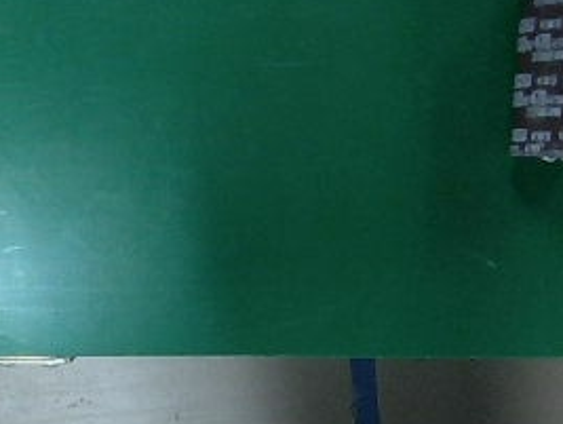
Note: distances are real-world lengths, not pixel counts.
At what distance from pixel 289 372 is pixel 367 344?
0.076m

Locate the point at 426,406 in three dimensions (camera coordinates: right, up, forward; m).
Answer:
(0.060, -0.081, 0.413)

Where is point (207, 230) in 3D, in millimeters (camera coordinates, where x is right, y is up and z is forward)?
(-25, -6, 336)

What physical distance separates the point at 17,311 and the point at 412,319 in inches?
5.36

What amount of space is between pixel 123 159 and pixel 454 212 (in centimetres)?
11.4

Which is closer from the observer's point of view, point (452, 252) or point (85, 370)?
point (452, 252)

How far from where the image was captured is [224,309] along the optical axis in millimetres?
336

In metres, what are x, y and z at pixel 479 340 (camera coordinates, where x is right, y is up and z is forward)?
(0.067, -0.044, 0.344)

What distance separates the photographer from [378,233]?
1.121ft

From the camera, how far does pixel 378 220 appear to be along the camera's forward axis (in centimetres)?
34.2

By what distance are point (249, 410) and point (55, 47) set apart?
17.2 centimetres

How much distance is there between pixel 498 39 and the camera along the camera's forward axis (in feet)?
1.133

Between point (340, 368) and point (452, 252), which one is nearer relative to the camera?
point (452, 252)

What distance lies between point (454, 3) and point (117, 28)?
11.3 cm

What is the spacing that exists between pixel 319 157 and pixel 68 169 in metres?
0.086

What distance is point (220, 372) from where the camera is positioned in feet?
1.335

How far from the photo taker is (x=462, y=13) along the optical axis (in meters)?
0.344

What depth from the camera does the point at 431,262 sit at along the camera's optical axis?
0.343 meters

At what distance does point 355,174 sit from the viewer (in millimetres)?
341

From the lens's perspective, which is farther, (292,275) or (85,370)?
(85,370)

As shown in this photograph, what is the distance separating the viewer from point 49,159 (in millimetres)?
331
